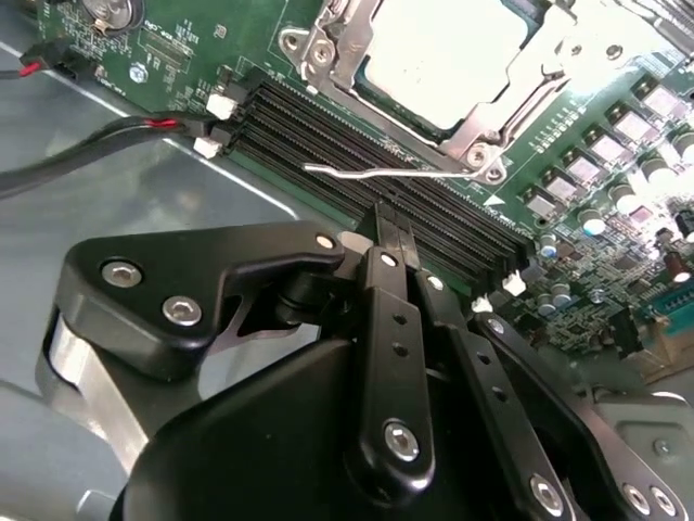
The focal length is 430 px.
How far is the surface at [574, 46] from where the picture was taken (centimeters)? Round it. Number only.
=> 13
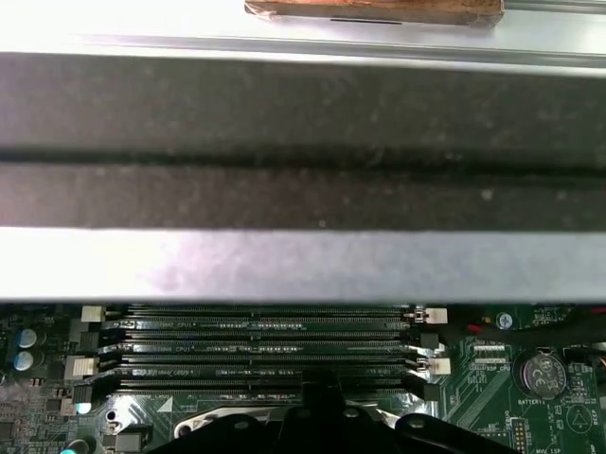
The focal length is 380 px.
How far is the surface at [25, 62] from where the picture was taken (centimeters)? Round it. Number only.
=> 3
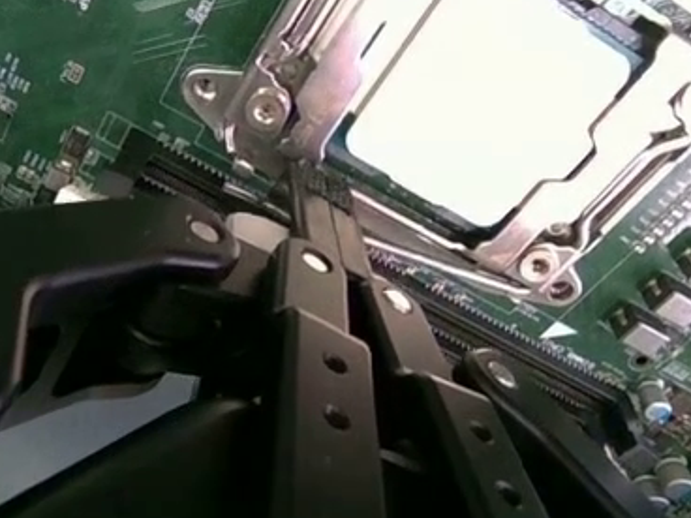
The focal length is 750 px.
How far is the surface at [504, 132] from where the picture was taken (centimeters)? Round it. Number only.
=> 15
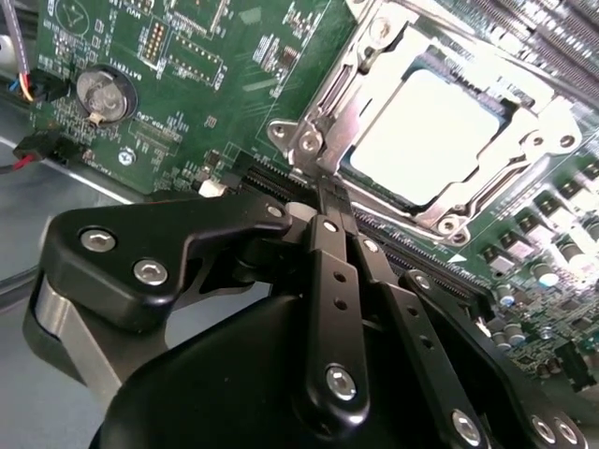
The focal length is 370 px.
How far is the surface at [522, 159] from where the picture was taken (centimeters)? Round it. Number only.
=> 14
